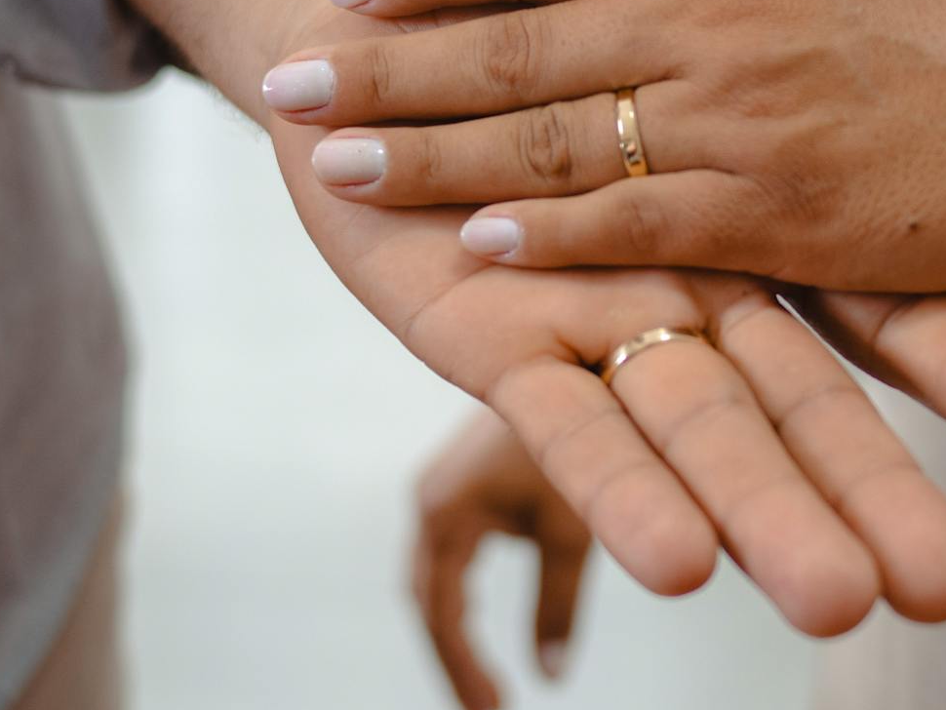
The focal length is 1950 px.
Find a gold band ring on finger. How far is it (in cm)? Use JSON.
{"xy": [644, 345], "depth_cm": 38.0}
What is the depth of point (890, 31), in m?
0.382
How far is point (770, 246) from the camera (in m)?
0.388
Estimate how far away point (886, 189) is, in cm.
37.9
